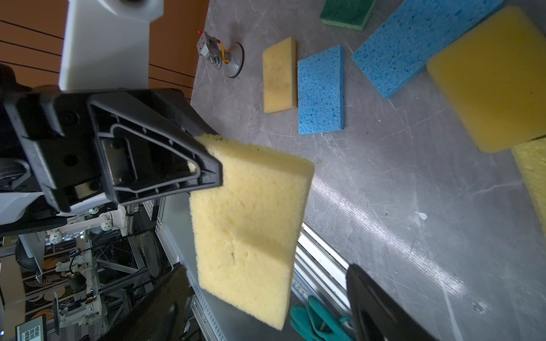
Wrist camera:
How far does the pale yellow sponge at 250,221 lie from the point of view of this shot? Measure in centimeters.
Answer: That's 10.3 cm.
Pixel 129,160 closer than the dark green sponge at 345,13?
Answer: Yes
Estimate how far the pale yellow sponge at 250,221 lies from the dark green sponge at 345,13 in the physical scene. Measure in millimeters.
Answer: Straight line: 312 mm.
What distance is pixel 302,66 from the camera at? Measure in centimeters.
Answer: Around 33.1 cm.
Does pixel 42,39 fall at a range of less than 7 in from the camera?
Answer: No
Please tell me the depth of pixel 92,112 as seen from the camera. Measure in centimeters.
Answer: Around 10.3 cm.
